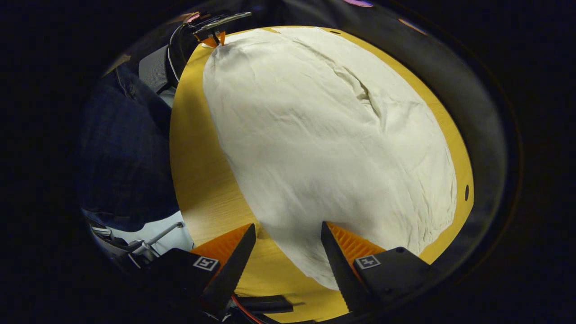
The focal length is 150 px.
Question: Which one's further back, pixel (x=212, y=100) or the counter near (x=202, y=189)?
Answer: pixel (x=212, y=100)

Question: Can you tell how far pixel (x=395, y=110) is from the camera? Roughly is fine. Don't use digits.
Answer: one hundred sixty-six millimetres

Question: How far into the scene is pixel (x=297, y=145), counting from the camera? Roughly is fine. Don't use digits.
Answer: one hundred fifty-six millimetres

